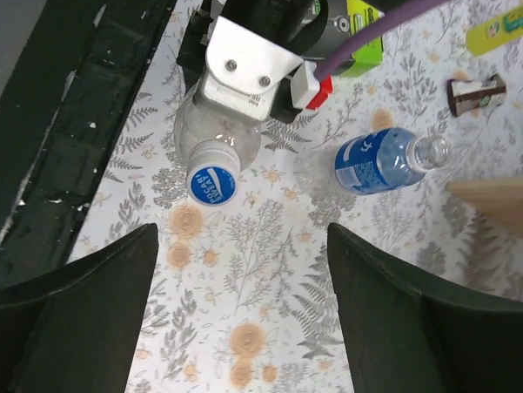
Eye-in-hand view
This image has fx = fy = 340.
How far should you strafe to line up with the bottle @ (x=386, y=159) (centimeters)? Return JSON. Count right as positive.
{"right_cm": 12.9}
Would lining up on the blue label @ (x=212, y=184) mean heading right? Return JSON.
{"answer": false}
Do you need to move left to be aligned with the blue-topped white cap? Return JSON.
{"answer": true}
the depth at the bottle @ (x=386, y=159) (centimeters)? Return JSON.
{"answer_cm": 30.8}
